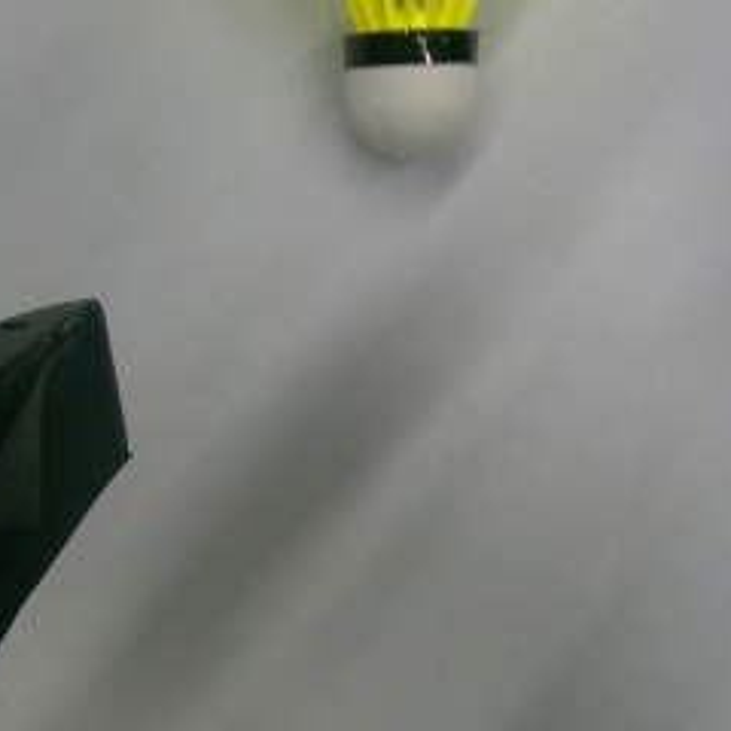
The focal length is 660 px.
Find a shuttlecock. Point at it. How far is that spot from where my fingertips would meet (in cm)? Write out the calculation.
Where the fingertips would meet: pixel (447, 337), depth ≈ 10.8 cm
Shuttlecock: pixel (409, 44), depth ≈ 11.9 cm
Ahead = object depth − fingertip depth = 11.9 − 10.8 = 1.1 cm
Right of the fingertips ≈ -0.6 cm
Down from the fingertips ≈ -5.3 cm
Total distance = √(ahead² + right² + down²) = √(1.1² + (-0.6)² + (-5.3)²) = 5.4 cm
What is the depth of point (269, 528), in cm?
15.1
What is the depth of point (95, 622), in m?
0.145
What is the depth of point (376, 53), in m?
0.120
